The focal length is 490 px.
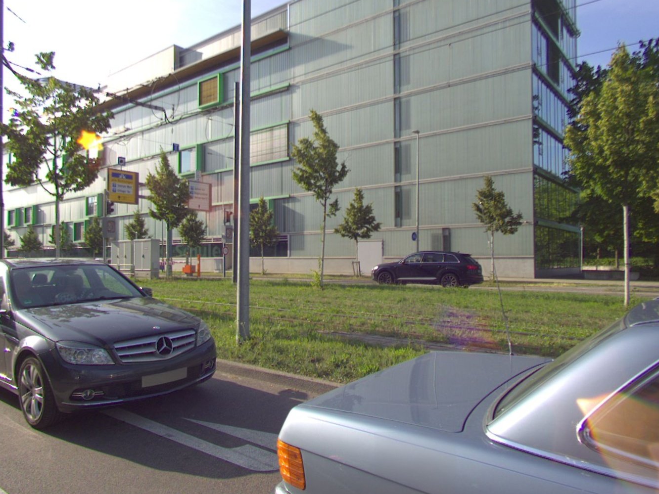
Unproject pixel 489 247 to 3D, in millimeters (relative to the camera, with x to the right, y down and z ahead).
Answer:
(11498, 34, 37458)

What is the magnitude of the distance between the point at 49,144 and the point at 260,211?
3180 cm

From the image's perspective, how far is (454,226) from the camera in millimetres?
38829

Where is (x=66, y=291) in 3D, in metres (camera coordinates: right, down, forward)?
(-3.25, 0.53, 5.81)

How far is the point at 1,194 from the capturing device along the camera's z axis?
1409 centimetres

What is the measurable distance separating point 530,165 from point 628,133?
2331 centimetres

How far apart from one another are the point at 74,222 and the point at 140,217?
990 inches

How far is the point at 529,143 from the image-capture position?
36011mm

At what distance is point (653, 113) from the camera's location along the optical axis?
40.7ft

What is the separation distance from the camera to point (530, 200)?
35.9 m

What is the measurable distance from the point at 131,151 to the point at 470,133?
46.0 m

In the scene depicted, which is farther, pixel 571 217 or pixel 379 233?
pixel 379 233

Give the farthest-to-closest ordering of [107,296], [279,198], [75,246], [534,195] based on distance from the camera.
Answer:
[75,246] → [279,198] → [534,195] → [107,296]

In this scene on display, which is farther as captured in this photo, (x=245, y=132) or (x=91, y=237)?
(x=91, y=237)

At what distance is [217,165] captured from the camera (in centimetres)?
5443

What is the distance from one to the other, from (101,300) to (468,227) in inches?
1405

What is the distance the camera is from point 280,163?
49.1m

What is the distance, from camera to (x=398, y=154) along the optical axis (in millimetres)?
41580

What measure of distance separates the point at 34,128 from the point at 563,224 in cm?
3727

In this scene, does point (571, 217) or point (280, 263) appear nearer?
point (571, 217)

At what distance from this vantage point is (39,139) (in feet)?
37.7

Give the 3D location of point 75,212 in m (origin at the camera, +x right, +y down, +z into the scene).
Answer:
(-39.96, -5.22, 73.79)

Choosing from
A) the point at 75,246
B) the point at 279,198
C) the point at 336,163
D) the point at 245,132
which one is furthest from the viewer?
the point at 75,246
